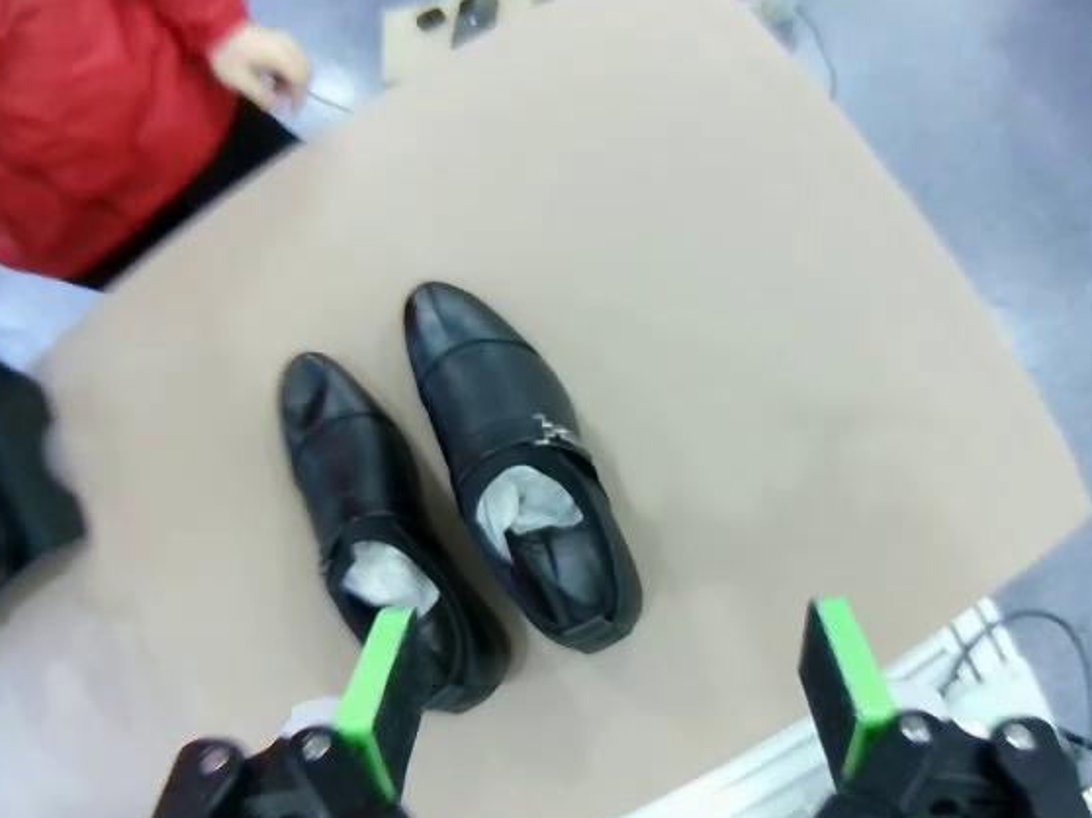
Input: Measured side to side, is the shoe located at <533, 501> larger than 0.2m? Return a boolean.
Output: False
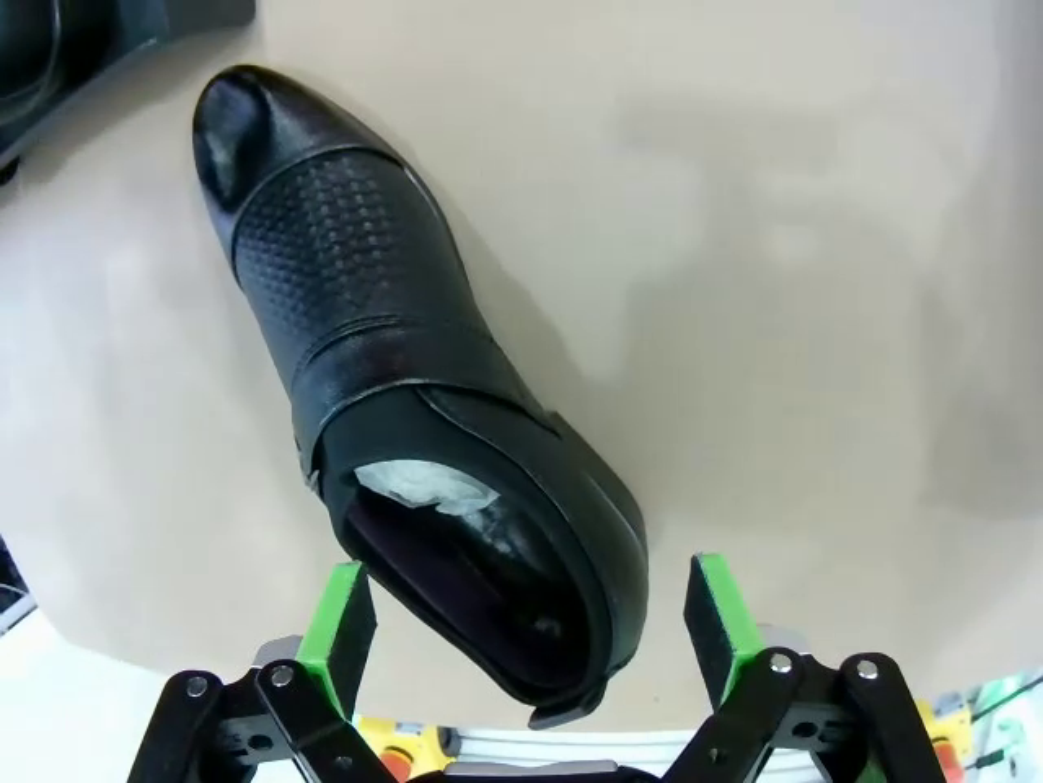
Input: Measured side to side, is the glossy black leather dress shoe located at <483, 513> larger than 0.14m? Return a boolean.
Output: False
